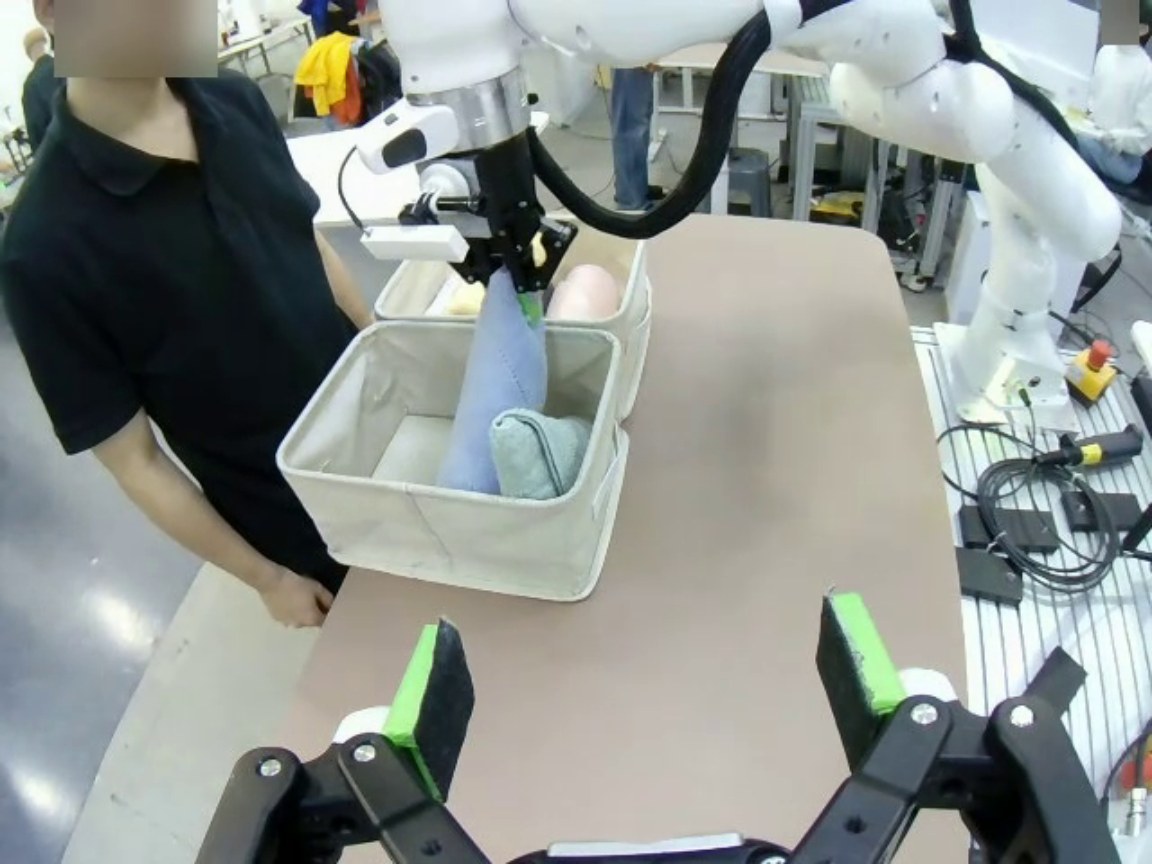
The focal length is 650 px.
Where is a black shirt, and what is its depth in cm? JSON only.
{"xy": [166, 283], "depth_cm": 52.7}
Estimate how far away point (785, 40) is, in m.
0.349
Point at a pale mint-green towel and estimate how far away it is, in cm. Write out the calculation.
Pixel: (537, 450)
Opposite edges: (529, 498), (543, 414)
Size in the image = √((543 - 529)² + (498 - 414)²) = 85 px
Physical size ≈ 6.8 cm
Distance from the camera = focal length × physical size / size in the image = 650 × 6.8 / 85 = 52.0 cm
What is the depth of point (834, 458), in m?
0.664
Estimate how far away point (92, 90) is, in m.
0.403
